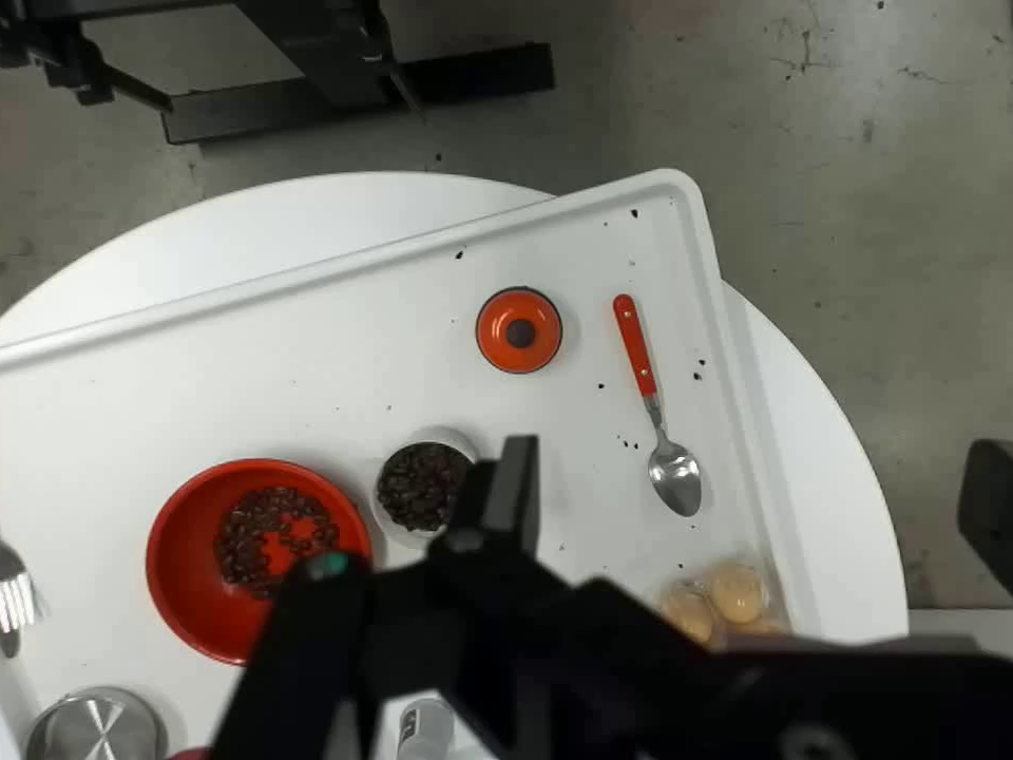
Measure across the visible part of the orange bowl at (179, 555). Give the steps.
Physical size ~ 15.9 cm
Edge pixels: (162, 616), (324, 479)
Size in the image = sqrt((324 - 162)**2 + (616 - 479)**2) = 212 px
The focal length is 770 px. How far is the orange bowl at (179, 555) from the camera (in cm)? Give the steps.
Depth = focal length * physical size / size in the image = 770 * 15.9 / 212 = 57.8 cm
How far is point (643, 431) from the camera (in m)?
0.664
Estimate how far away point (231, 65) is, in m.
1.381
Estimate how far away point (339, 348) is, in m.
0.620
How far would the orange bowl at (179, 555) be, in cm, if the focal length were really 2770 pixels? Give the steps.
Depth = focal length * physical size / size in the image = 2770 * 15.9 / 212 = 207.8 cm
